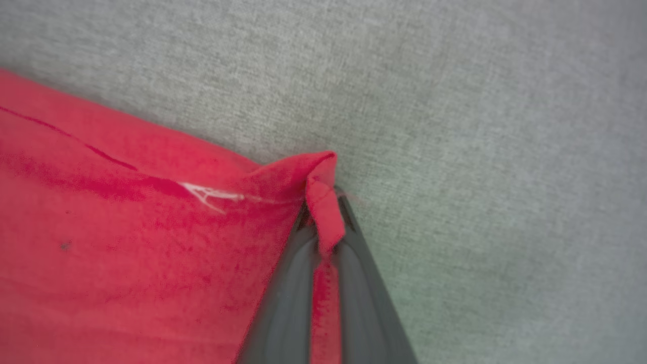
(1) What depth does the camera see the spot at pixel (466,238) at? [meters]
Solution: 0.104 meters.
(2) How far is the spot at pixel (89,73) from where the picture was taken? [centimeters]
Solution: 7.9 centimeters.
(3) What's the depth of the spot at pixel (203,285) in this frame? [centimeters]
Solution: 9.0 centimeters.
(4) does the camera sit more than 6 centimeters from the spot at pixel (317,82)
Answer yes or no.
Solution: Yes.
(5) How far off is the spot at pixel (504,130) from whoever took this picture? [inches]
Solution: 3.9 inches.
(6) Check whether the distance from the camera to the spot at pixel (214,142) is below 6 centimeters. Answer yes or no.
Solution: No.
